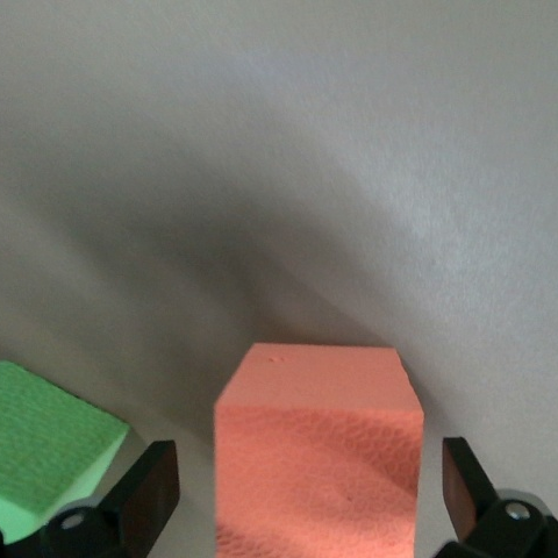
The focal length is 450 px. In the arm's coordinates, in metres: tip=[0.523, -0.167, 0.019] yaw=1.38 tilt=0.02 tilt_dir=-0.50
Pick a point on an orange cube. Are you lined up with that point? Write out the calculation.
Orange cube: at (315, 453)
Going straight down, the gripper lands at: (311, 444)
Gap right in the image ≈ 0.003 m
Gap up in the image ≈ 0.020 m
Image right, in the arm's axes = (cos(yaw), sin(yaw)) = (cos(1.38), sin(1.38)) = (0.190, 0.982)
Image up, in the arm's axes = (-sin(yaw), cos(yaw)) = (-0.982, 0.190)
Move = gap right × image right + gap up × image up = 0.003 × (0.190, 0.982) + 0.020 × (-0.982, 0.190) = (-0.019, 0.007) m
Goal = tip + move = (0.523, -0.167) + (-0.019, 0.007) = (0.504, -0.160) m
Distance to move = √((-0.019)² + 0.007²) = 0.02025 m
Lined up (within 0.02 m)? 0.02025 ≥ 0.02, so no
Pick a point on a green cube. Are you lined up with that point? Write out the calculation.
Green cube: at (24, 448)
Going straight down, the gripper lands at: (311, 444)
Gap right in the image ≈ -0.096 m
Gap up in the image ≈ 0.006 m
Image right, in the arm's axes = (cos(yaw), sin(yaw)) = (cos(1.38), sin(1.38)) = (0.190, 0.982)
Image up, in the arm's axes = (-sin(yaw), cos(yaw)) = (-0.982, 0.190)
Move = gap right × image right + gap up × image up = -0.096 × (0.190, 0.982) + 0.006 × (-0.982, 0.190) = (-0.024, -0.093) m
Goal = tip + move = (0.523, -0.167) + (-0.024, -0.093) = (0.499, -0.260) m
Distance to move = √((-0.024)² + (-0.093)²) = 0.096 m
Lined up (within 0.02 m)? 0.096 ≥ 0.02, so no
